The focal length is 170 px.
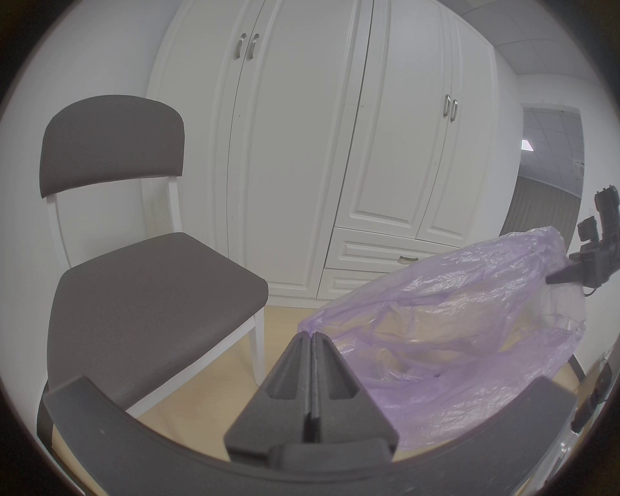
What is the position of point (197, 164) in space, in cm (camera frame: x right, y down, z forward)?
(-39.2, -29.2, 47.7)

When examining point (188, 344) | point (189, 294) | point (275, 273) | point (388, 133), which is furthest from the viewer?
point (275, 273)

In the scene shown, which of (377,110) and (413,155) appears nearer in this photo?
(377,110)

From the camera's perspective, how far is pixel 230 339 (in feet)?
0.80

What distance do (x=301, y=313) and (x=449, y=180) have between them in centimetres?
92.9

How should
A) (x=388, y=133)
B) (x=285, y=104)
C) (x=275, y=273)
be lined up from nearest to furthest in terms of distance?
(x=285, y=104) < (x=388, y=133) < (x=275, y=273)

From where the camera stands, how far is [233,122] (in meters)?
0.43

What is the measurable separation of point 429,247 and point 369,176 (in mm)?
474

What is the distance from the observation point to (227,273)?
0.933 feet

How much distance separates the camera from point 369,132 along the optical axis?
1.580 feet

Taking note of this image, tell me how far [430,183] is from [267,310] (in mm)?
933

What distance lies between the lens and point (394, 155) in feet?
1.71

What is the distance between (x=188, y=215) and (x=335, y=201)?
1.860 ft

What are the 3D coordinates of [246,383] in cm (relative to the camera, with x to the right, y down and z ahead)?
(-21.2, 45.0, 44.2)

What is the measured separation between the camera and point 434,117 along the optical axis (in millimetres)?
450

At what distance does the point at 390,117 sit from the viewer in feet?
1.50

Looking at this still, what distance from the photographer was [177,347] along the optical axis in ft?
0.46

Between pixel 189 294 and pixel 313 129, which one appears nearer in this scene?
pixel 189 294

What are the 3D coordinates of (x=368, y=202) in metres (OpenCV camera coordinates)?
(0.221, -0.173, 0.597)

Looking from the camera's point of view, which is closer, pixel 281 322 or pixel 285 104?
pixel 285 104

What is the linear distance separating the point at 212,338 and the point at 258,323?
13.6 centimetres

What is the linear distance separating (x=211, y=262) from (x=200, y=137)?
0.46 metres

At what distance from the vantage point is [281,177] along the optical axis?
0.53 metres
